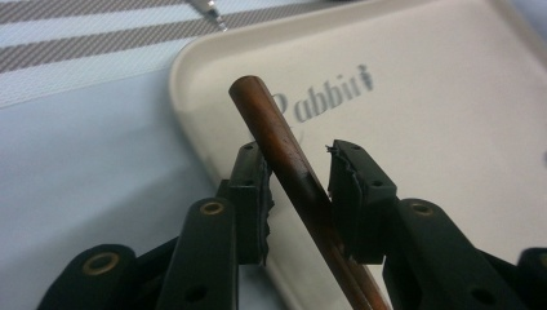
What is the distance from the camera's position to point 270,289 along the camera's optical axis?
0.117 metres

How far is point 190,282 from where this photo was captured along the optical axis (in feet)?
0.164

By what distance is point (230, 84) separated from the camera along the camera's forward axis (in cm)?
14.2

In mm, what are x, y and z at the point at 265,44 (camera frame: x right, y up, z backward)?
(-5, 63, -159)

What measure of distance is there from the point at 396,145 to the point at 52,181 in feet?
0.564

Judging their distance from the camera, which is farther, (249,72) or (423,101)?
(423,101)

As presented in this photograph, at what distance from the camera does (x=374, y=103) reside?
178 millimetres

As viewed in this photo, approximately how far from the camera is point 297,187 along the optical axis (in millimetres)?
89

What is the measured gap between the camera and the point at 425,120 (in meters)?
0.191

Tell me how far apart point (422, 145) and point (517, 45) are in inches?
9.15

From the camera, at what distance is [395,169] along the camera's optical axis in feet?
0.537

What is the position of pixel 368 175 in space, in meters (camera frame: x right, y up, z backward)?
(0.027, -0.006, -0.079)

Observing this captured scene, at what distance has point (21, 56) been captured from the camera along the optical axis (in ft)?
0.371

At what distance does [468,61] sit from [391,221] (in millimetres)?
247

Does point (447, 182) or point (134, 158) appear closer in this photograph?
point (134, 158)

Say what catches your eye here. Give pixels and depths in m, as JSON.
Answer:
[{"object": "brown handle", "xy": [284, 147], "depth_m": 0.089}]

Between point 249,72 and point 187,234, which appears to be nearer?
point 187,234

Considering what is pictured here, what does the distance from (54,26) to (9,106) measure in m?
0.042
